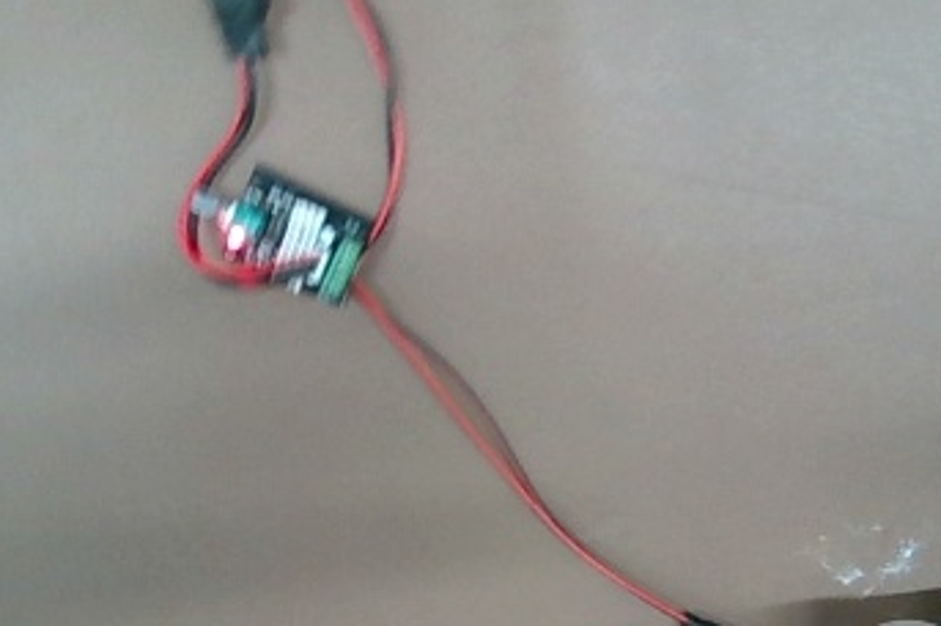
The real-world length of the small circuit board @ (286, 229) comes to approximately 5 centimetres.
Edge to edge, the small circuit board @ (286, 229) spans 3 centimetres.
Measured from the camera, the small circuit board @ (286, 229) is 39 centimetres away.
